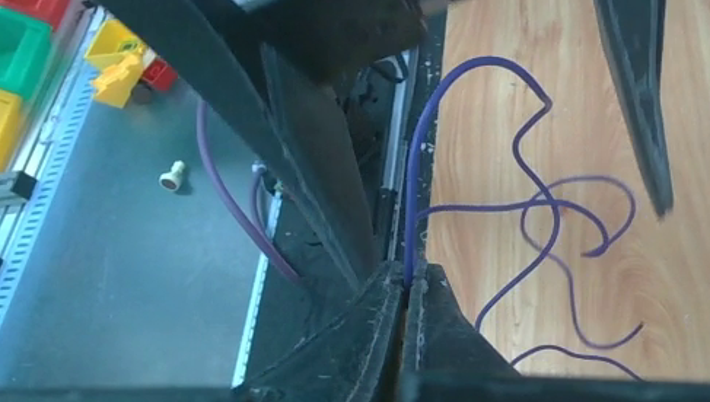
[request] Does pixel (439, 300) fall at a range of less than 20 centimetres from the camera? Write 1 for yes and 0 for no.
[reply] 1
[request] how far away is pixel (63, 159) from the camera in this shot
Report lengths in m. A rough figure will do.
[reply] 0.84
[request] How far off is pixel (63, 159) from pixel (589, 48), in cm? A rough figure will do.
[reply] 66
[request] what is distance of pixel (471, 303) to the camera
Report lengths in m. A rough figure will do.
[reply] 0.48
